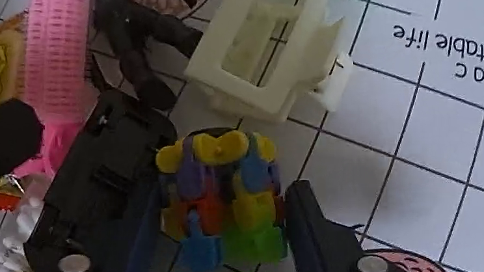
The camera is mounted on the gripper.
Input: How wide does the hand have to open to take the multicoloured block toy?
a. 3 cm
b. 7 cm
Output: a. 3 cm
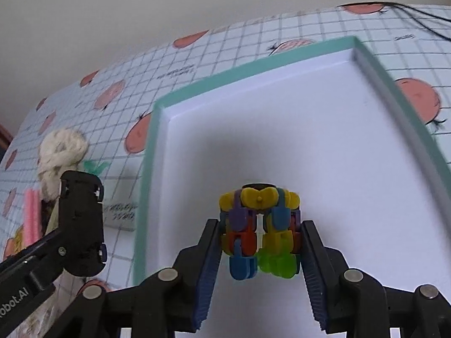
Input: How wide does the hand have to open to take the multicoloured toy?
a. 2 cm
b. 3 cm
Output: b. 3 cm
